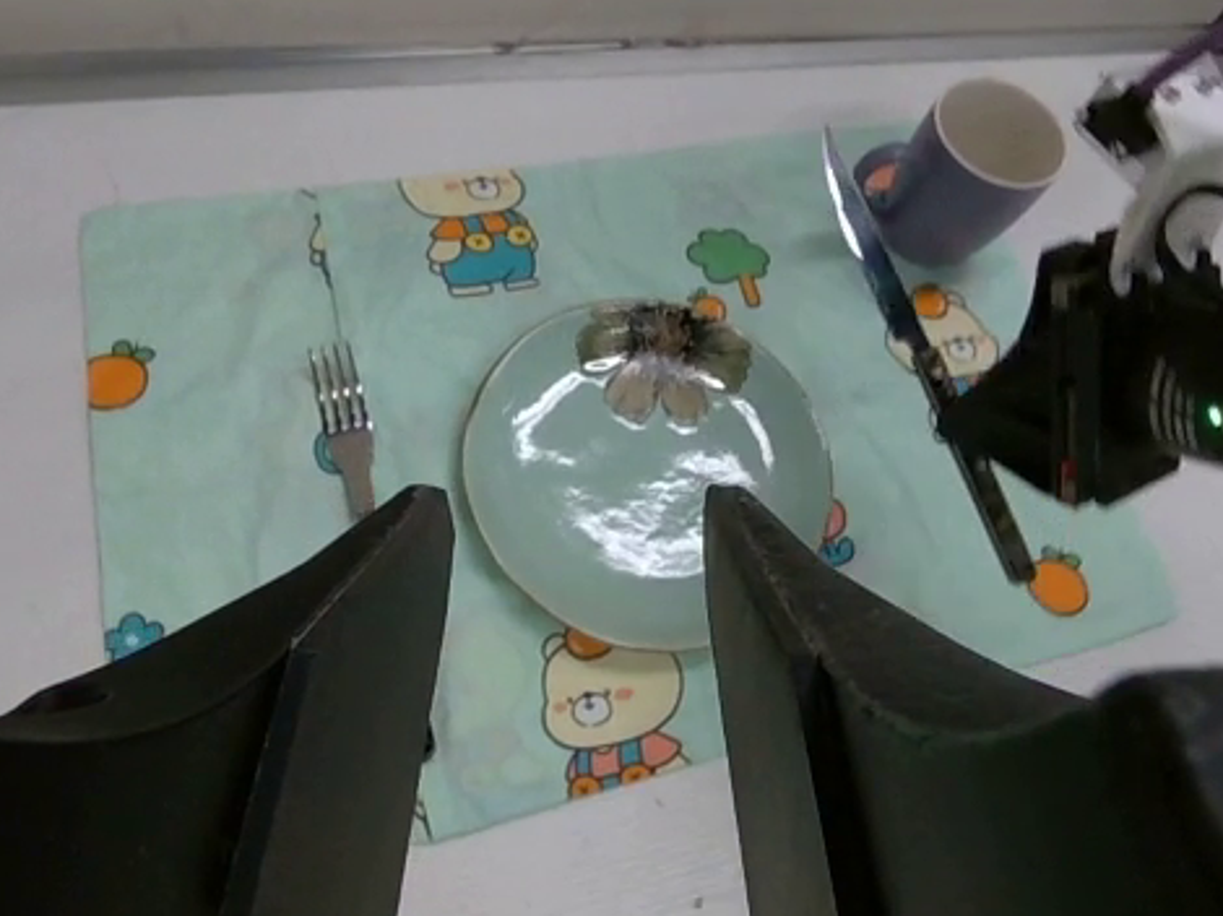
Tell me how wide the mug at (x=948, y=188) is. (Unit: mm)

80 millimetres

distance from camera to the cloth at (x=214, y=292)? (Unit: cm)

55.2 centimetres

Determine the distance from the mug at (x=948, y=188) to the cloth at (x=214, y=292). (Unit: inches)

16.3 inches

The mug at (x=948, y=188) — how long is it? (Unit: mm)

117 millimetres

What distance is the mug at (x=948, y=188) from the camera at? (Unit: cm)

58.1 centimetres

